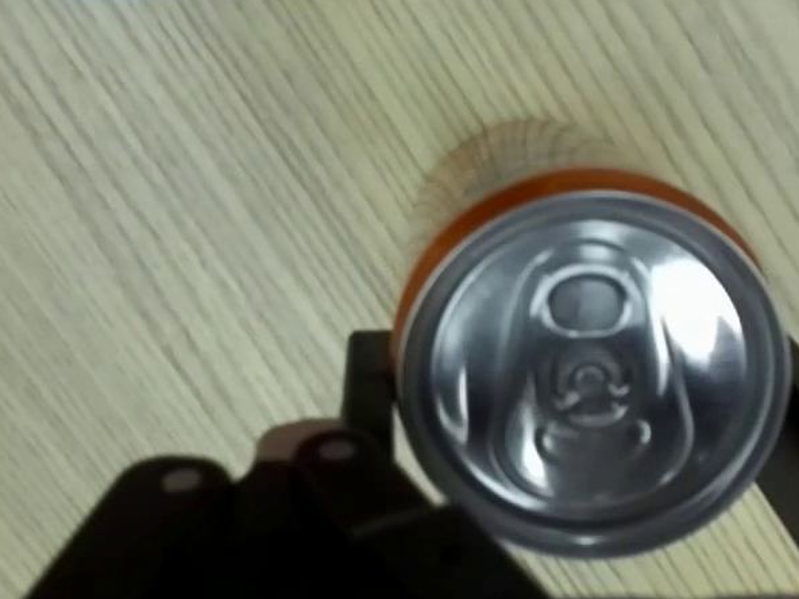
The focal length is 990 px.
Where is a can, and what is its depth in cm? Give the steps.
Location: (587, 325)
Edge pixels: (397, 305), (788, 388)
Apparent span = sqrt((788 - 397)^2 + (388 - 305)^2) = 400 px
Real span: about 5.6 cm
Depth = focal length * real span / apparent span = 990 * 5.6 / 400 = 13.9 cm
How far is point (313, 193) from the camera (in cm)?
24.0
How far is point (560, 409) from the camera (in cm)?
14.3
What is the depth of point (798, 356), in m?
0.151
